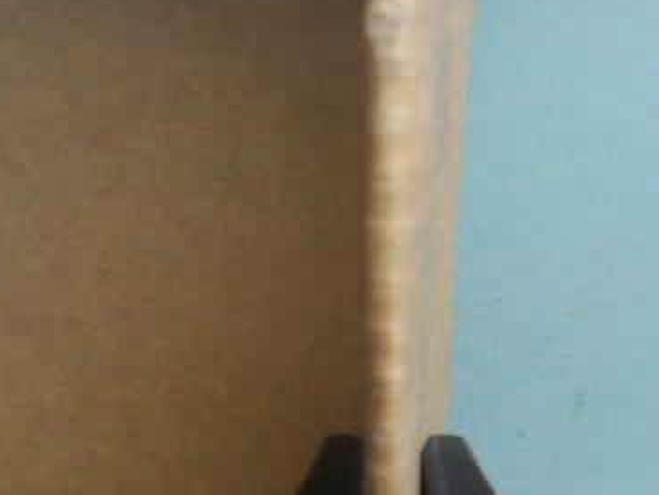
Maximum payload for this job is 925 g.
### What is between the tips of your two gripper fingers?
The edge of a cardboard wall

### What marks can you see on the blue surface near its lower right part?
Small dark specks

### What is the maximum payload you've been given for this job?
925 g

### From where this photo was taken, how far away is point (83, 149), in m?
0.186

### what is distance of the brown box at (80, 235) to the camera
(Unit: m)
0.191

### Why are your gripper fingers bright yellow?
They aren't yellow; the gripper fingers are black.

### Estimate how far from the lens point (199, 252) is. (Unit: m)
0.186

